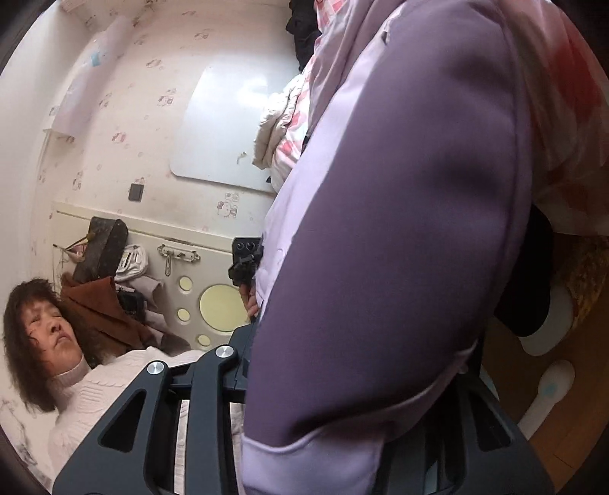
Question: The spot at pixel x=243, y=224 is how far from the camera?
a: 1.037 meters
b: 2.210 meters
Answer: a

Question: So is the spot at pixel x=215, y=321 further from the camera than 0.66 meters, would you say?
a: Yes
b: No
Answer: a

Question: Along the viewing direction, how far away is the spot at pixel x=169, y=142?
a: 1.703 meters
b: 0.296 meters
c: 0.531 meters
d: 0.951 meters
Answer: d

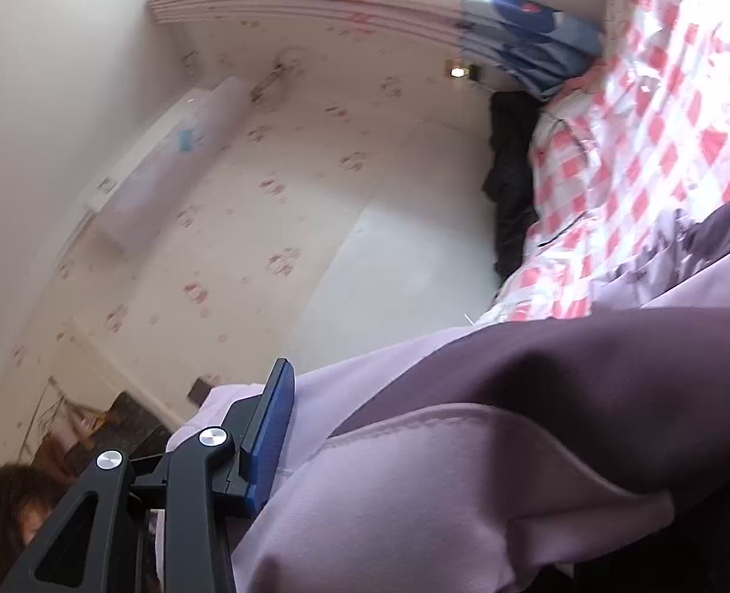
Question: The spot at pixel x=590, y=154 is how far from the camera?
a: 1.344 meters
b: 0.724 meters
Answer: b

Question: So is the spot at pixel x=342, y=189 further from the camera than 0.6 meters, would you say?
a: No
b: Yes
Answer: b

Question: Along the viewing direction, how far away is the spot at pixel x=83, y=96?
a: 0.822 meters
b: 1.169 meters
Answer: b

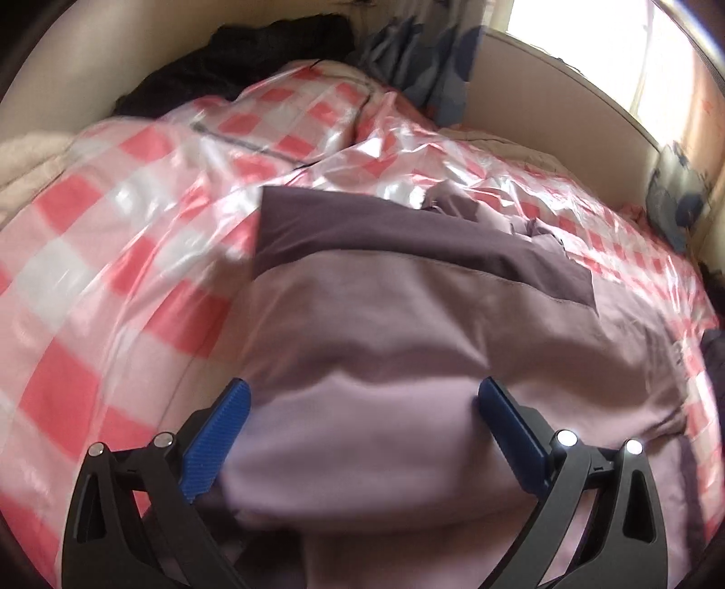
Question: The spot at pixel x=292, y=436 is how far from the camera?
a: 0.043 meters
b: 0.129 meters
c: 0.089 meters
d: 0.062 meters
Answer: c

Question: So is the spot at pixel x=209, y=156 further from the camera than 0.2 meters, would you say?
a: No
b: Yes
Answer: b

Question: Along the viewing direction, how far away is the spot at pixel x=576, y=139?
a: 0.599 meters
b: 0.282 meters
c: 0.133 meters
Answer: a

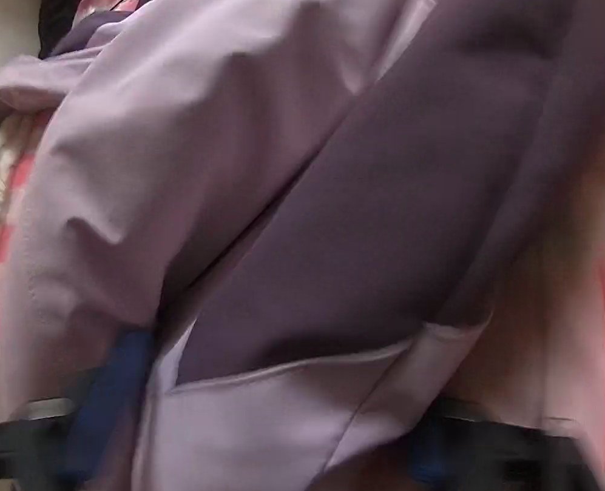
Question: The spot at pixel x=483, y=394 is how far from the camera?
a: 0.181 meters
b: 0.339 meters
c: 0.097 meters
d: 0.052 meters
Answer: c

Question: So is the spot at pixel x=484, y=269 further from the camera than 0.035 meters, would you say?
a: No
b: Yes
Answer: b

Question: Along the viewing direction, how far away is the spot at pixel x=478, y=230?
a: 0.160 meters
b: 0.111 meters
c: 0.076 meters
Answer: c

